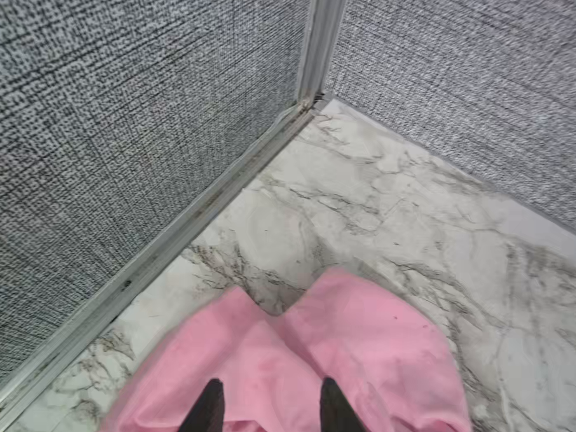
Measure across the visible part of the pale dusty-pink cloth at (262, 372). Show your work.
True size ≈ 29.4 cm
Opposite edges: (136, 372), (457, 372)
Size in the image = 457 − 136 = 321 px
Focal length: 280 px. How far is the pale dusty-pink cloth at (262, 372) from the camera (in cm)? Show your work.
Depth = focal length × true size / size in the image = 280 × 29.4 / 321 = 25.6 cm
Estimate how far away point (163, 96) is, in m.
0.278
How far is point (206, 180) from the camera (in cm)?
42.3
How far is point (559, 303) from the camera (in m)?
0.343
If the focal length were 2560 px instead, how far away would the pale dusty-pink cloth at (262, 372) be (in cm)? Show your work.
Depth = focal length × true size / size in the image = 2560 × 29.4 / 321 = 234.5 cm
